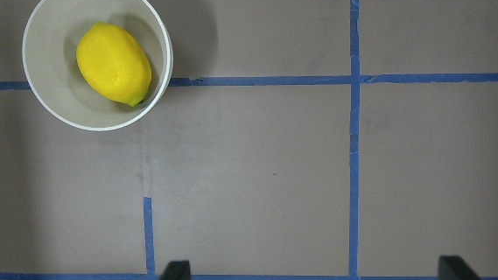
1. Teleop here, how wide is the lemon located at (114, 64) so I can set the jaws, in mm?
My estimate is 85 millimeters.
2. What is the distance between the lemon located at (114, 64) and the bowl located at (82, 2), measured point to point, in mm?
Looks like 77 millimeters.
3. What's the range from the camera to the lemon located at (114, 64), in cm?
About 41.2 centimeters.
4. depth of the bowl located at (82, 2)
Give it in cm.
The bowl located at (82, 2) sits about 42.2 centimeters away.
